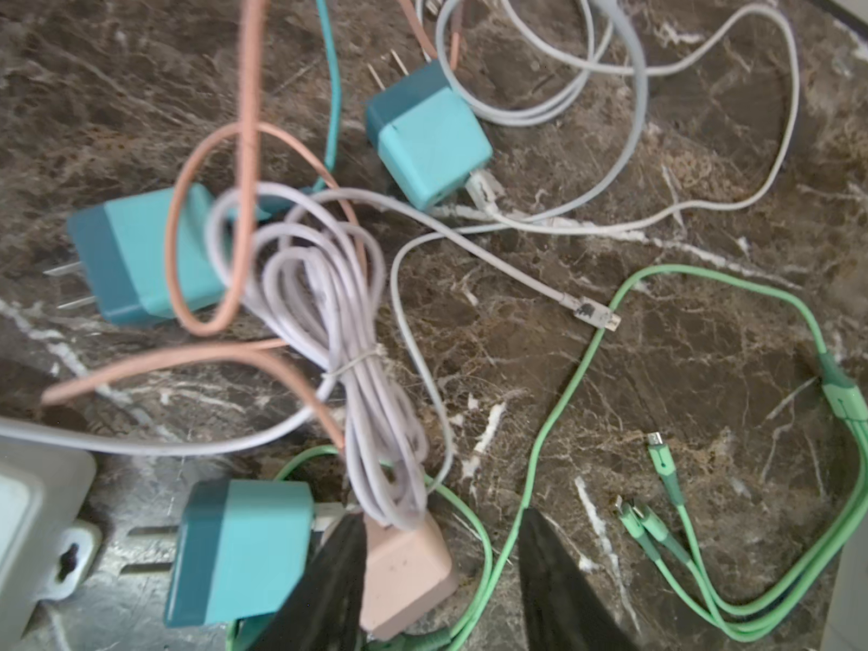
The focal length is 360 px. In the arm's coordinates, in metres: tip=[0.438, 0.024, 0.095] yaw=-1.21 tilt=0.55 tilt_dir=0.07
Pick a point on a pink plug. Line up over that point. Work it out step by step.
Pink plug: pixel (405, 575)
Going straight down, the gripper lands at: (408, 443)
Gap right in the image ~ -0.004 m
Gap up in the image ~ -0.036 m
Image right, in the arm's axes = (cos(yaw), sin(yaw)) = (cos(-1.21), sin(-1.21)) = (0.353, -0.936)
Image up, in the arm's axes = (-sin(yaw), cos(yaw)) = (0.936, 0.353)
Move = gap right * image right + gap up * image up = -0.004 * (0.353, -0.936) + (-0.036) * (0.936, 0.353) = (-0.035, -0.009) m
New position = tip + move = (0.438, 0.024) + (-0.035, -0.009) = (0.403, 0.015) m
Distance to move = sqrt((-0.035)**2 + (-0.009)**2) = 0.036 m
Already lined up (within 0.02 m)? 0.036 >= 0.02, so no
